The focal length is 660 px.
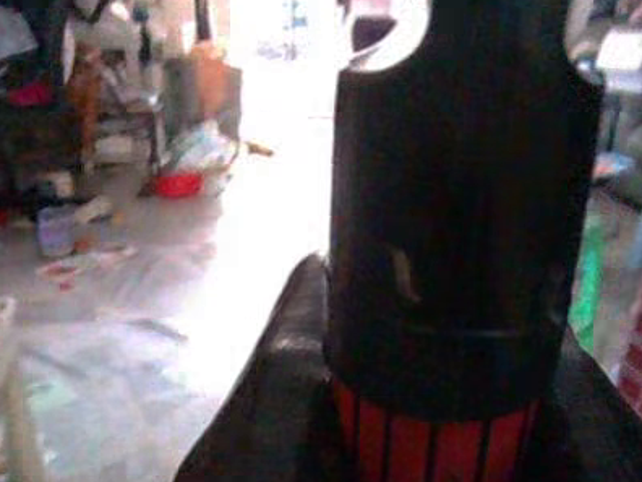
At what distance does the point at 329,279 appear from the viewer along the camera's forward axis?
6.4 cm

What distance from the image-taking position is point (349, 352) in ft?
0.205

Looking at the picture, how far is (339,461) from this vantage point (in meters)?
0.063

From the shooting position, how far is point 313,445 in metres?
0.062

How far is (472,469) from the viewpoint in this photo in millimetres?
61

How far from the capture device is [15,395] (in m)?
1.183

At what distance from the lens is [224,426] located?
70 millimetres

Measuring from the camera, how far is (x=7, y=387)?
1.164 meters

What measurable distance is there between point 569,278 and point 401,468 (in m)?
0.024

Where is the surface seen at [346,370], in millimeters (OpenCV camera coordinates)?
(2, 13, 63)

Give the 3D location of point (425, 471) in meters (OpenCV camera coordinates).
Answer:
(0.010, 0.022, 0.062)

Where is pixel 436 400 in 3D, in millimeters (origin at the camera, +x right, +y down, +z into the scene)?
(10, 14, 59)

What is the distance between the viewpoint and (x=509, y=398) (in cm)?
5.9

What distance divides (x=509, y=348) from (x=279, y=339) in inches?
1.09
